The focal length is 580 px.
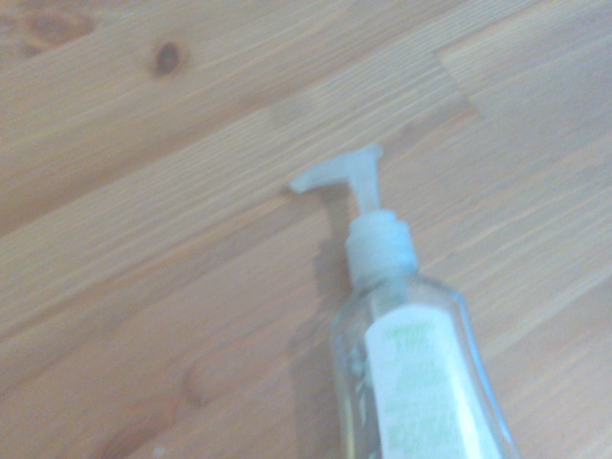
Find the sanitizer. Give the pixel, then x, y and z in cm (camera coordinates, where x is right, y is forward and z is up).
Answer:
(412, 382), at (3.5, 18.6, -4.7)

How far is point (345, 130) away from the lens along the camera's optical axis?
0.282 metres

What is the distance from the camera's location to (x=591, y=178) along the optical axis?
0.282 m

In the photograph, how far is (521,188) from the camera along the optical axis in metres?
0.277

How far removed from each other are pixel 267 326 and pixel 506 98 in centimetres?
16.9

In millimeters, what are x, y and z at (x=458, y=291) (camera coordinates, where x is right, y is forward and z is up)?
(68, 255, -24)

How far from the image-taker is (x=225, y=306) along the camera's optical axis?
0.245 metres

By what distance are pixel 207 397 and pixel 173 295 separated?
0.045 m

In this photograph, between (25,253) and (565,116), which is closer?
(25,253)

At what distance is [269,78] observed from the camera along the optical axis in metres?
0.291

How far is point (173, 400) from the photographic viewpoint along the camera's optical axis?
0.230 m

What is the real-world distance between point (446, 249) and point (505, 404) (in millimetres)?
70

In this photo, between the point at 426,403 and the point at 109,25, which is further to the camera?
the point at 109,25

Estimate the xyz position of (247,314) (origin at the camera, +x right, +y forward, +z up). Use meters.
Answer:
(-0.024, 0.245, -0.033)

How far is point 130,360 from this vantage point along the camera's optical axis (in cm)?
23.5

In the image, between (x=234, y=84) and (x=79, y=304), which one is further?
(x=234, y=84)

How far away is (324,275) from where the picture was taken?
0.253 m

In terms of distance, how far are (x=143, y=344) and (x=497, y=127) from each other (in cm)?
19.6
